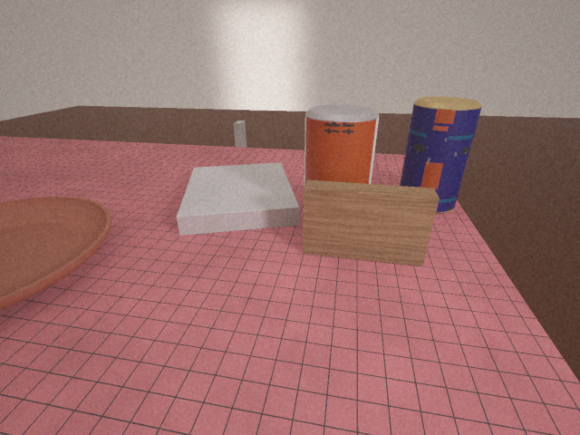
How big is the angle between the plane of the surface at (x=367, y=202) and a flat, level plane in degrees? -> 90
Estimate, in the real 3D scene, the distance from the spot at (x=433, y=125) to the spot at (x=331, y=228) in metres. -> 0.16
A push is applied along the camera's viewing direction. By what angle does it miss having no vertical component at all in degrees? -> 28
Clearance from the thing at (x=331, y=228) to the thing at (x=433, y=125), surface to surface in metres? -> 0.08
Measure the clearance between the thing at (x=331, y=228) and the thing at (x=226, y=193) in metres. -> 0.03
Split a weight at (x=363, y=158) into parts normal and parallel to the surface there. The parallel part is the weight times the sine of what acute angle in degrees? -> 90
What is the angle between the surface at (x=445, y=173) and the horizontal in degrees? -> 90
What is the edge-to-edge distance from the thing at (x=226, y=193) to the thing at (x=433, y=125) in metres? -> 0.13
